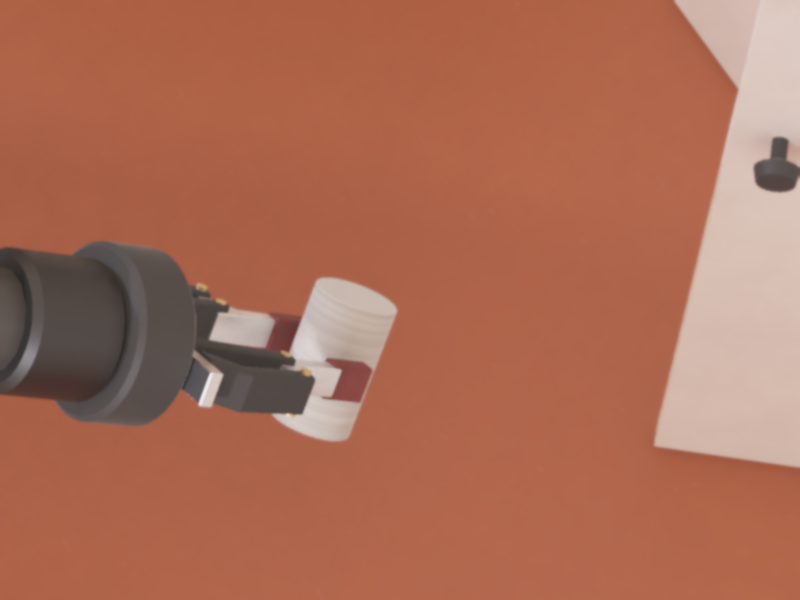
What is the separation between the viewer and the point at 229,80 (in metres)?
2.386

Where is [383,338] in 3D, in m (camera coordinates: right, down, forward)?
(-0.007, 0.016, 1.265)

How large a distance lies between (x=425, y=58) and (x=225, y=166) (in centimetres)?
17.9

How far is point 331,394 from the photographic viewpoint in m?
1.248

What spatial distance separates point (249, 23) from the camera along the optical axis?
2406 mm

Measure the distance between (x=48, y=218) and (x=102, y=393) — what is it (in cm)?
116.8

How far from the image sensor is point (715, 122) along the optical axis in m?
2.377

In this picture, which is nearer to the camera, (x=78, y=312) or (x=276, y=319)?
(x=78, y=312)

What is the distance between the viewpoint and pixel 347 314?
4.110ft

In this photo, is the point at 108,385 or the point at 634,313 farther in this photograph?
the point at 634,313

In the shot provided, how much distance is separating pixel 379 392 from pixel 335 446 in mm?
53

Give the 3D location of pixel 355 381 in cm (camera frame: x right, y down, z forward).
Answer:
(-1.8, 3.3, 125.3)

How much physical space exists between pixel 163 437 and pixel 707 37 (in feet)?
1.721

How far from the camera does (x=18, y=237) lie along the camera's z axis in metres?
2.331

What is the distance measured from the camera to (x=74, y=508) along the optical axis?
224.6 cm

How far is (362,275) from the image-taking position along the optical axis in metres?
2.322

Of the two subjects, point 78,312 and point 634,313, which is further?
point 634,313

